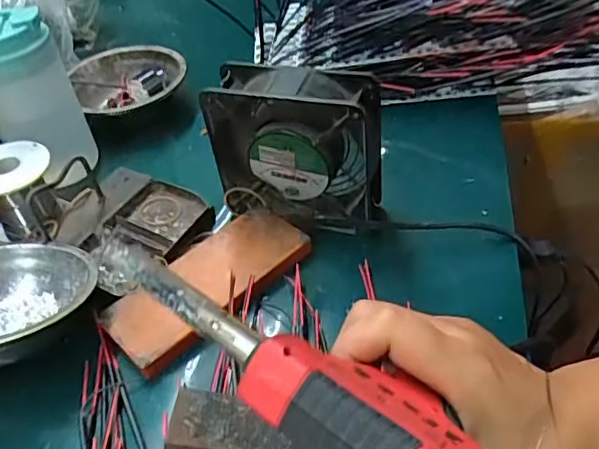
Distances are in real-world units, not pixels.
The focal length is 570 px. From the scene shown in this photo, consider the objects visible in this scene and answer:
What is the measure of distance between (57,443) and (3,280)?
5.55 inches

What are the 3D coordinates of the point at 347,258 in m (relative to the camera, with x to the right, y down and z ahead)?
(0.036, 0.026, 0.435)

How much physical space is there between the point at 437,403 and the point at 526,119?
0.926 m

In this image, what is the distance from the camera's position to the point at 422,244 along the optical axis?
427 millimetres

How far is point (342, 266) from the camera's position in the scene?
42.8 centimetres

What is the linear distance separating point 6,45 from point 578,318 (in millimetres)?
789

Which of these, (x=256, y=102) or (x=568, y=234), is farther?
(x=568, y=234)

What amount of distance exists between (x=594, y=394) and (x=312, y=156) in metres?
0.223

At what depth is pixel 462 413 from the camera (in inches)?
9.50

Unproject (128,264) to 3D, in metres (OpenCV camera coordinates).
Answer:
(-0.072, 0.017, 0.242)

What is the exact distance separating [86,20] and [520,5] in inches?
20.56

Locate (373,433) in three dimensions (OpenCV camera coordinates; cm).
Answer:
(2.5, 7.0, 18.9)

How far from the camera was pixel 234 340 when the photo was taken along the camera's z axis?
0.726ft

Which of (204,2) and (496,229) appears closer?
(496,229)

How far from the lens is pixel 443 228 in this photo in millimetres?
422

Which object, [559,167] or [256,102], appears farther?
[559,167]

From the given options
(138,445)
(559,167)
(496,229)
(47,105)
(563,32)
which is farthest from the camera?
(559,167)

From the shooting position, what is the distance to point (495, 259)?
42.0cm

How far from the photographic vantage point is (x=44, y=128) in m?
0.492

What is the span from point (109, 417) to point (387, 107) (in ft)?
1.281

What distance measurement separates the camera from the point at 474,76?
0.565 m

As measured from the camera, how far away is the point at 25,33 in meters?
0.444

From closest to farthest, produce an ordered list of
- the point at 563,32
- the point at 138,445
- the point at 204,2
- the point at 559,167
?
the point at 138,445, the point at 563,32, the point at 204,2, the point at 559,167
